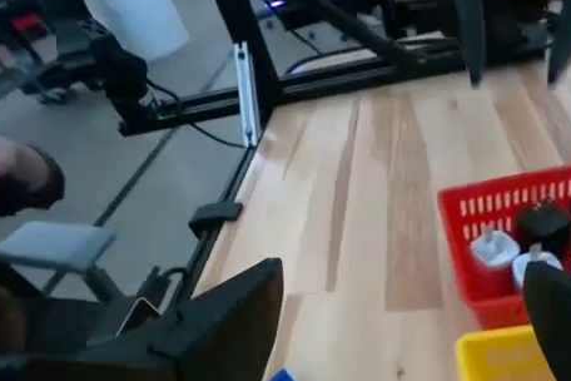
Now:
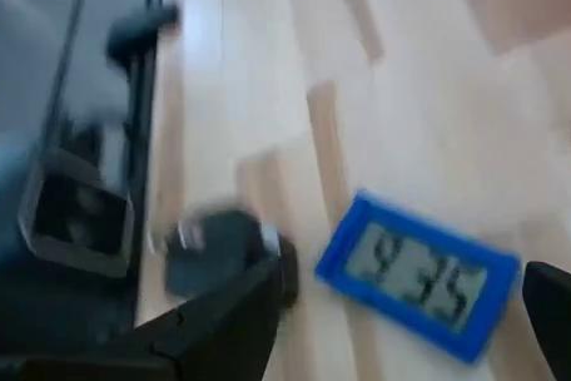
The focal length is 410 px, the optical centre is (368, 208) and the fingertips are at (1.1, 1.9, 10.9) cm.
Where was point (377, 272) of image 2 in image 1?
out of view
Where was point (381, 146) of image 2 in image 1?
[310, 344]
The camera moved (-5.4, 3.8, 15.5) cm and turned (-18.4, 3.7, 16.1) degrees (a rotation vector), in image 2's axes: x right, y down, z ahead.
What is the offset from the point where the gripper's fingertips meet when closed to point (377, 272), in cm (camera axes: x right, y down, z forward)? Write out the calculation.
In image 1: out of view, so can't triangulate
Depth by eye ≈ 14.0 cm
Right of the camera = (x - centre x) · depth / focal length = (377 - 368) · 14.0 / 410 = 0.3 cm
Down from the camera = (y - centre y) · depth / focal length = (272 - 208) · 14.0 / 410 = 2.2 cm
Offset = (right, down, depth) - fingertips = (0.3, 2.2, 14.0) - (1.1, 1.9, 10.9) = (-0.8, 0.3, 3.1) cm
If I closed now, would that point be between the fingertips? no
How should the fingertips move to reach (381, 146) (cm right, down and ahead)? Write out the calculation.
In image 1: (310, 344)
Lens distortion: small
Corrected for the turn = (310, 344) rotated by (18.4, -3.7, -16.1) degrees = (307, 223)
Disparity in y = 223 - 146 = 77 px
Pixels from centre = 223 - 208 = 15 px
Depth = (focal length · move down - pixels from centre · move ahead) / disparity = (410 · 3.8 - 15 · 15.5) / 77 = (1558 - 232.5) / 77 = 1325.5 / 77 = 17.2 cm
Right of the camera = (x - centre x) · depth / focal length = (381 - 368) · 17.2 / 410 = 0.5 cm
Down from the camera = (y - centre y) · depth / focal length = (146 - 208) · 17.2 / 410 = -2.6 cm
Offset = (right, down, depth) - fingertips = (0.5, -2.6, 17.2) - (1.1, 1.9, 10.9) = (-0.6, -4.5, 6.3) cm
If I closed now, would that point be between the fingertips? no
